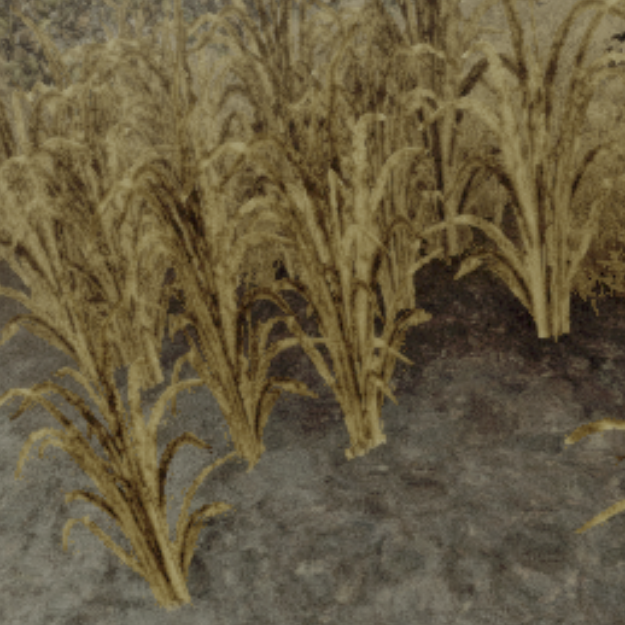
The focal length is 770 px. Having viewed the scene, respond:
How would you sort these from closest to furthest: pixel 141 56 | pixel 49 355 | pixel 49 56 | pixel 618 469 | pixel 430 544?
pixel 430 544 → pixel 618 469 → pixel 49 56 → pixel 141 56 → pixel 49 355

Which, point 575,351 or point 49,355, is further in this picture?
point 49,355

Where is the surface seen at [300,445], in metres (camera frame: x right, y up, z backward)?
(-0.08, -0.59, -3.52)

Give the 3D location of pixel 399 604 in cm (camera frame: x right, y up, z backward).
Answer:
(26, -98, -271)

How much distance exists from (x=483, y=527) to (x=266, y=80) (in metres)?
2.95

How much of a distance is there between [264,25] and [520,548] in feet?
10.4

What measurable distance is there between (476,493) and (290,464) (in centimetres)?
77

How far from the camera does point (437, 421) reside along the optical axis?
11.6 feet

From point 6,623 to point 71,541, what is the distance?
0.44 metres

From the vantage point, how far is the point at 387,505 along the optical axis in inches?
123

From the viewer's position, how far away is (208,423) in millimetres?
3770

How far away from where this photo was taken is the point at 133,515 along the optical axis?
2.55 metres

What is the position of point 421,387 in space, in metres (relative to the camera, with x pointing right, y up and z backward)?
(0.47, -0.35, -3.77)

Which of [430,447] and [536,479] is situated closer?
[536,479]

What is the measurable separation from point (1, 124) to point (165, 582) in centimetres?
229

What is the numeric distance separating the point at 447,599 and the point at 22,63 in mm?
6245

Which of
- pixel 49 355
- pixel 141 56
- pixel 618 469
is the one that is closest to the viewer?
pixel 618 469

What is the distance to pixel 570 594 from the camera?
2665 mm

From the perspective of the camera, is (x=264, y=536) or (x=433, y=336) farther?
(x=433, y=336)

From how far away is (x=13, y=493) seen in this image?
3.50 metres

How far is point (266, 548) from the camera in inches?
118

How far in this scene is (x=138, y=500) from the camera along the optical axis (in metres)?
2.53

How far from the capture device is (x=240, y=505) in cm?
322
